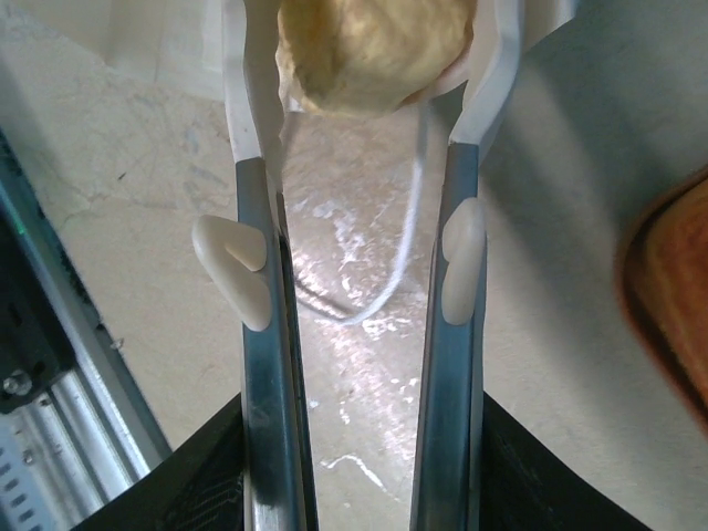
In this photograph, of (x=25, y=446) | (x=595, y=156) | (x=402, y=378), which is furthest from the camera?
(x=25, y=446)

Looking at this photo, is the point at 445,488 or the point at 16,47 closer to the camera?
the point at 445,488

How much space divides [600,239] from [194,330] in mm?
189

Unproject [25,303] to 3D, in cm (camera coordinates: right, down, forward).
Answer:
(-19.2, 2.4, 25.0)

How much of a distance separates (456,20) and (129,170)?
18.4 centimetres

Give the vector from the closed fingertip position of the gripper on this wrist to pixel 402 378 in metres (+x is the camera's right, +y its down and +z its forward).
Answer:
(0.019, 0.017, 0.092)

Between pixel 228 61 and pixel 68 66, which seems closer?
pixel 228 61

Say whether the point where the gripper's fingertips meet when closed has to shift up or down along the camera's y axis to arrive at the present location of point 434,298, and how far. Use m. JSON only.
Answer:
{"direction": "up", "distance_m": 0.026}

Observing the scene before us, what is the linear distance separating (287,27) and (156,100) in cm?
13.3

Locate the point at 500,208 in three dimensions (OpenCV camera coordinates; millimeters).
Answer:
(57, -21, 169)

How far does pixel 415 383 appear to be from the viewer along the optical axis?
0.609ft

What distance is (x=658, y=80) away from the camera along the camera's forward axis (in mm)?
149

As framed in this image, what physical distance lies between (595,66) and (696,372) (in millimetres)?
110

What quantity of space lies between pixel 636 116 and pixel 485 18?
3.30 inches

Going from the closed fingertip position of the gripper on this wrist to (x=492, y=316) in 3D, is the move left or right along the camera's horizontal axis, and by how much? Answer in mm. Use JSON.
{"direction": "right", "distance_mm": 54}

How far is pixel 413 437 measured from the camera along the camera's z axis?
18.8 centimetres

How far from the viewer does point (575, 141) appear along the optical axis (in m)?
0.16

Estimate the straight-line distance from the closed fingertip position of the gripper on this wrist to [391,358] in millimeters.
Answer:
94

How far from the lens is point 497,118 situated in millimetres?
93

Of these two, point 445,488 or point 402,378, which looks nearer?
point 445,488

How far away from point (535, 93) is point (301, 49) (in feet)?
0.31

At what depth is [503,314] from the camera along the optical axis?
17.1cm

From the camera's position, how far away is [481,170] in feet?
0.56

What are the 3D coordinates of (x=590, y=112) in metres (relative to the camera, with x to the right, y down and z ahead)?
(0.086, -0.055, 0.156)

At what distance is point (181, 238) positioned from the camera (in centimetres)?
22.0

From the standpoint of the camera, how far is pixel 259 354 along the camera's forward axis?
78mm

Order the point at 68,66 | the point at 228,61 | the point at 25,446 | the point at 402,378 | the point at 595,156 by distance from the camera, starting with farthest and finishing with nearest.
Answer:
1. the point at 25,446
2. the point at 68,66
3. the point at 402,378
4. the point at 595,156
5. the point at 228,61
